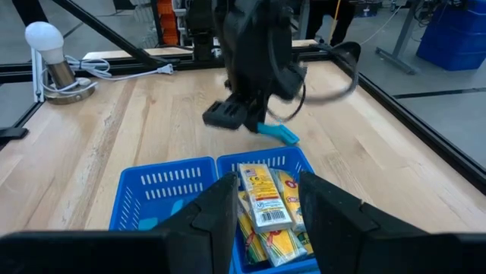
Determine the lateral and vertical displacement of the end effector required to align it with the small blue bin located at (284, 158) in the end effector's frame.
Right by 45mm, then down by 89mm.
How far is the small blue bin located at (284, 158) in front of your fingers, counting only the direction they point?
Approx. 210mm.
